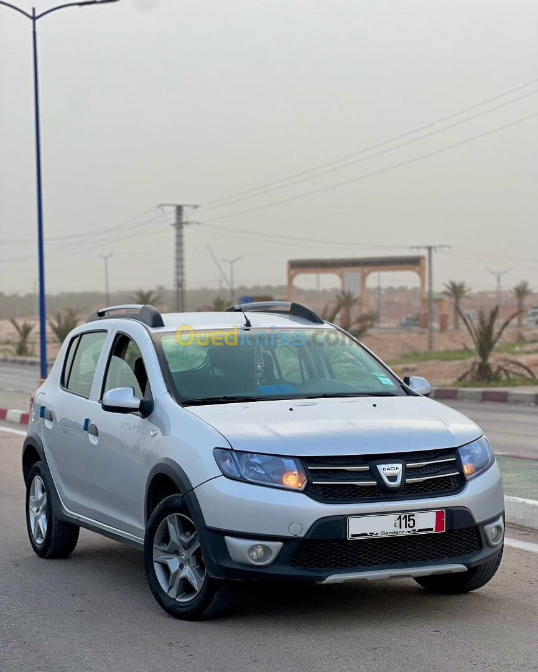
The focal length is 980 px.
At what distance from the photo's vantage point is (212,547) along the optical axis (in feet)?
14.6

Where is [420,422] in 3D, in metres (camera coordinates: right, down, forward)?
(0.74, 0.42, 4.76)

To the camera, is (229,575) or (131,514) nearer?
(229,575)

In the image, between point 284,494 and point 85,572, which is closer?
point 284,494

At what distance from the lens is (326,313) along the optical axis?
32469 mm

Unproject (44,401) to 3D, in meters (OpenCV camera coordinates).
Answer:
(-1.54, 0.45, 6.71)

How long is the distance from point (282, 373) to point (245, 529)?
1.42 metres

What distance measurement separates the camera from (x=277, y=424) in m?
4.65

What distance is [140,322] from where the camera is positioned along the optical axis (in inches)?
230

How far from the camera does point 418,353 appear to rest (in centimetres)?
4628

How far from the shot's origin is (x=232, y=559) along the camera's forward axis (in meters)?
4.42

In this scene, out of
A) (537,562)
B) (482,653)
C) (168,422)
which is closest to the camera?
(482,653)

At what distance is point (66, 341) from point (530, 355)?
1332 inches

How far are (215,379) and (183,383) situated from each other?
199 millimetres

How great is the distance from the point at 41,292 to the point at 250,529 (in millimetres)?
18866

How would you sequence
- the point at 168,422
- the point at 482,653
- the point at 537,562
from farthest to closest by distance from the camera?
the point at 537,562, the point at 168,422, the point at 482,653

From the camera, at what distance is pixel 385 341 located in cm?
5681

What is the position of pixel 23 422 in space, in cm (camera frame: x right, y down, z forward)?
(-422, 149, 1684)

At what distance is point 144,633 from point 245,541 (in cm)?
70

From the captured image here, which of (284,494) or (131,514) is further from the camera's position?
(131,514)

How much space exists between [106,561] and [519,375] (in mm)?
17586

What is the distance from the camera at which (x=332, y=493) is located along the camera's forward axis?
438cm

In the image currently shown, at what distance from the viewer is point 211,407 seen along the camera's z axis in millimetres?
4961
